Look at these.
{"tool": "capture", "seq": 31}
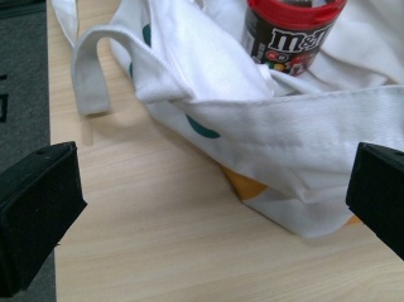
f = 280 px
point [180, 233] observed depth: 20cm.
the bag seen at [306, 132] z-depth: 13cm.
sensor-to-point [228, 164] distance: 19cm.
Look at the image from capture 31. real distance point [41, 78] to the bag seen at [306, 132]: 113cm.
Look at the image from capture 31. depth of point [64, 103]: 24cm.
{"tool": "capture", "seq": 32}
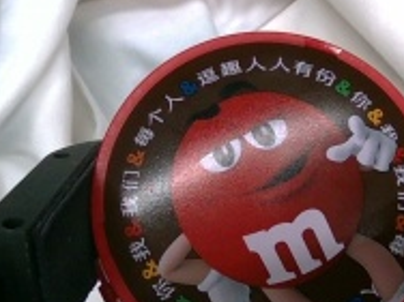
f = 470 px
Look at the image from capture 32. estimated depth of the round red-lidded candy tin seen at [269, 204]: 7cm.
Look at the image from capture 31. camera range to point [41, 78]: 101cm.
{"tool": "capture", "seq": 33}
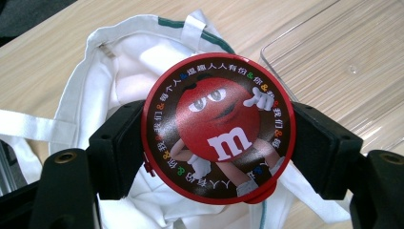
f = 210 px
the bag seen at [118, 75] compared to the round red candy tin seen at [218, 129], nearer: The round red candy tin.
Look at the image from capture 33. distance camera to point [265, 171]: 8cm.
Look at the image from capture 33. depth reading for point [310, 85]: 30cm.
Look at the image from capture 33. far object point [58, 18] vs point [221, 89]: Point [58, 18].
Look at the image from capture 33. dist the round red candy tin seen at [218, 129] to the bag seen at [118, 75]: 25cm.
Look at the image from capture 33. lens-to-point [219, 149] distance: 8cm.
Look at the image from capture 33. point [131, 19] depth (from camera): 24cm.
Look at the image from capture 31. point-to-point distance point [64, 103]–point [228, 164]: 16cm.
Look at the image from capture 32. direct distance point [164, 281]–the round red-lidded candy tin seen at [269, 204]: 2cm.
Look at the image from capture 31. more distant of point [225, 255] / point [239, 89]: Point [225, 255].
